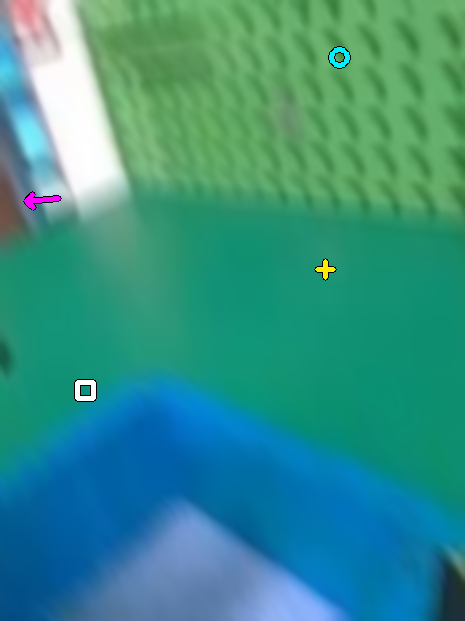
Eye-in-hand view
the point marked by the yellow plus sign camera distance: 73 centimetres
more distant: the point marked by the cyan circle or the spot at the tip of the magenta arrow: the spot at the tip of the magenta arrow
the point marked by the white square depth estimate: 62 centimetres
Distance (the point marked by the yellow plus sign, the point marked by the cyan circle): 27 centimetres
